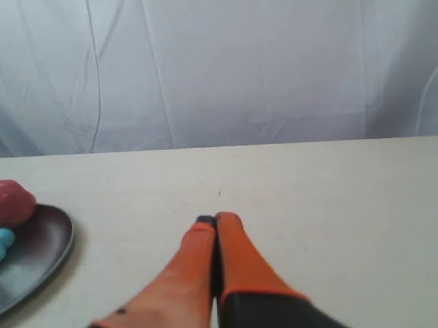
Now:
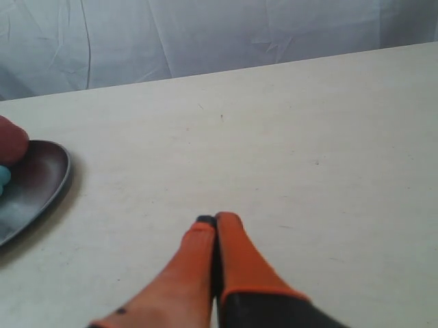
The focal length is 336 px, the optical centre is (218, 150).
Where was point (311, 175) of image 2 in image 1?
[300, 262]
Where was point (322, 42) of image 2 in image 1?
[313, 127]
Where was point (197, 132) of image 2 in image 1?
[196, 208]
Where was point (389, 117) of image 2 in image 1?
[372, 208]
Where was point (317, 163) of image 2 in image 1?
[306, 250]
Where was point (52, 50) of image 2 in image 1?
[64, 113]
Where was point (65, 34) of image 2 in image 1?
[79, 100]
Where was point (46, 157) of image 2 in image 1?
[51, 222]
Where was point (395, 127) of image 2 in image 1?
[377, 219]
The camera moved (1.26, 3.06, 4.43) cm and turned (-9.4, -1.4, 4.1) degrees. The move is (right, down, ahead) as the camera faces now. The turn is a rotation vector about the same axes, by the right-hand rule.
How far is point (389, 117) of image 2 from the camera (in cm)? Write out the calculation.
In image 1: (372, 208)
Lens distortion: small
Without the rotation = (372, 208) rotated by (9.4, 1.4, -4.1) degrees = (382, 141)
Shift in y = 141 - 117 = 24 px
Pixels from centre = 141 - 150 = -9 px
Depth = (focal length * move down - pixels from centre * move ahead) / shift = (336 * 3.06 - (-9) * 4.43) / 24 = (1028.16 - (-39.87)) / 24 = 1068.03 / 24 = 44.5 cm
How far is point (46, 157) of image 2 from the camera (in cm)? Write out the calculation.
In image 1: (51, 222)
Lens distortion: small
Without the rotation = (51, 222) rotated by (9.4, 1.4, -4.1) degrees = (68, 176)
Shift in x = 68 - 46 = 22 px
Pixels from centre = 68 - 218 = -150 px
Depth = (focal length * move right - pixels from centre * move ahead) / shift = (336 * 1.26 - (-150) * 4.43) / 22 = (423.36 - (-664.5)) / 22 = 1087.86 / 22 = 49.4 cm
